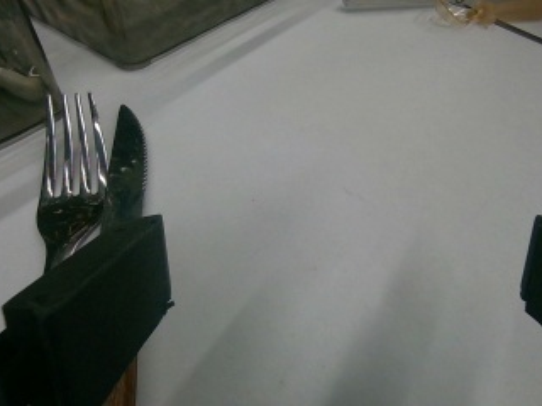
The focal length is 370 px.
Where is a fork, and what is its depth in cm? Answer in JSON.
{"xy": [70, 207], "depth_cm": 13.9}
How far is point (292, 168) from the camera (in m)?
0.17
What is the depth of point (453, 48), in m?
0.27
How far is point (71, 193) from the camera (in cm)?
14.3
